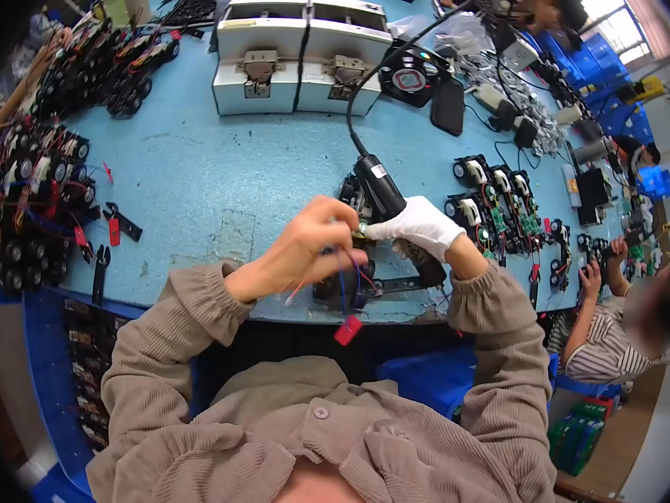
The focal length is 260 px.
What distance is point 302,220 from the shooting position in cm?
26.4

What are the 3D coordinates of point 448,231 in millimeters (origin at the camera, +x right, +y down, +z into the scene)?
(131, -23, 279)

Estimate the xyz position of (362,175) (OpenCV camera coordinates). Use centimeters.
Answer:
(3.5, -10.1, 33.0)

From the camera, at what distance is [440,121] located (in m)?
0.444

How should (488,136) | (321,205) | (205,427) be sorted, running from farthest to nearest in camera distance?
1. (488,136)
2. (321,205)
3. (205,427)

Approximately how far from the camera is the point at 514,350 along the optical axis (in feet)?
0.787

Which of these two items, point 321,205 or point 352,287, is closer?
point 321,205

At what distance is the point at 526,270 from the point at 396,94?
1.552 ft

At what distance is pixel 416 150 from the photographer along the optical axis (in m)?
0.430

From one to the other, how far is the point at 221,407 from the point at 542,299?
2.295 feet

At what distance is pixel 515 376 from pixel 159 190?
0.538 metres

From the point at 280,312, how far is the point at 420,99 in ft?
1.540

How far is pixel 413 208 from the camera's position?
31.4 centimetres

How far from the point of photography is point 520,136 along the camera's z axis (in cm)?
51.1

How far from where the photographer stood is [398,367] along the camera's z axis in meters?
0.698

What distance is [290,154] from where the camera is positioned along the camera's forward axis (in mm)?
372

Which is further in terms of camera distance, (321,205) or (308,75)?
(308,75)

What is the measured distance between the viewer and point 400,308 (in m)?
0.385

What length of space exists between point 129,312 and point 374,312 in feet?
1.246

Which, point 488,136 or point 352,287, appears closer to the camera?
point 352,287

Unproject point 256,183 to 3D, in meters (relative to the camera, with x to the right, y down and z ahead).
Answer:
(-0.114, -0.099, 0.356)

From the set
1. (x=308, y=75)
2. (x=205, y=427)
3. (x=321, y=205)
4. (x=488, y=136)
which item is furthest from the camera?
(x=488, y=136)

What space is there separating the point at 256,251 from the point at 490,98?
0.635 metres
